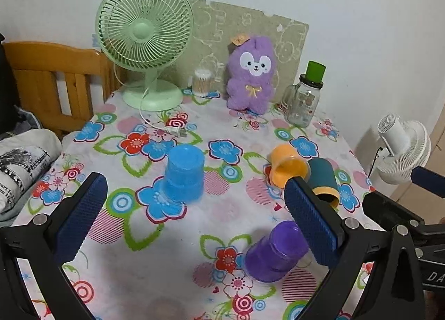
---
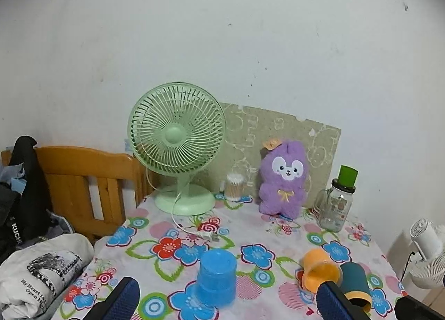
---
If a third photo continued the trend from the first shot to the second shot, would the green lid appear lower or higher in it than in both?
lower
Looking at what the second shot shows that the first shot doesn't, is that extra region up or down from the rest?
up
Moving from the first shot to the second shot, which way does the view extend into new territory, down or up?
up
